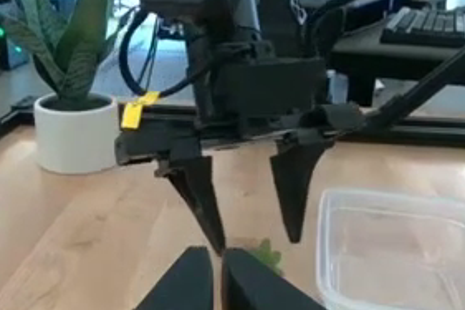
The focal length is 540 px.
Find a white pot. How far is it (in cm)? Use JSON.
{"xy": [76, 135], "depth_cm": 58.6}
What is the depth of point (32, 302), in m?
0.385
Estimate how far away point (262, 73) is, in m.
0.344
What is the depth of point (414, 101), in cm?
68.0
